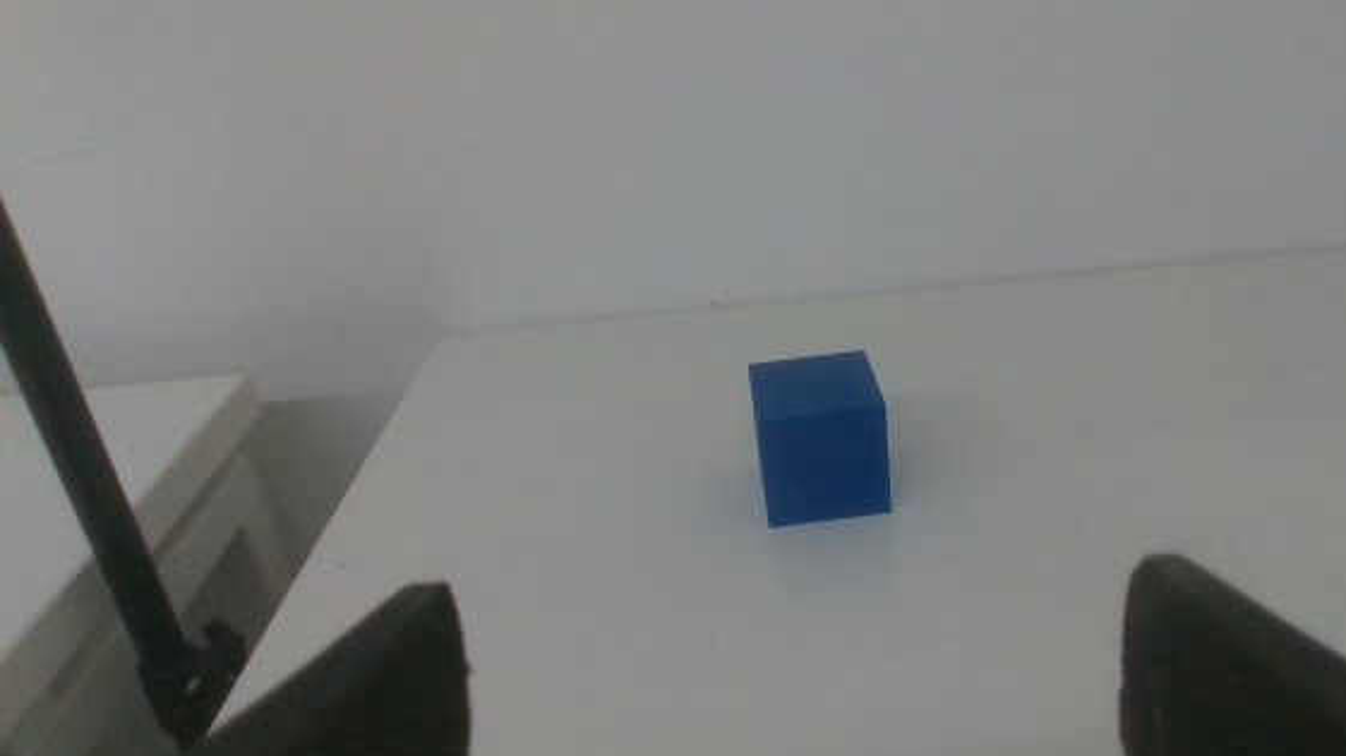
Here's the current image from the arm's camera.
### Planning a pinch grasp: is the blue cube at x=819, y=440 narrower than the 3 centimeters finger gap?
No.

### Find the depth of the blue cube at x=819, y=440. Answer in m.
0.419 meters.

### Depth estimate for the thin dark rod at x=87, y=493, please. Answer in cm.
41.0 centimeters.

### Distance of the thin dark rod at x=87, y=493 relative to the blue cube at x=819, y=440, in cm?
27.6 centimeters.

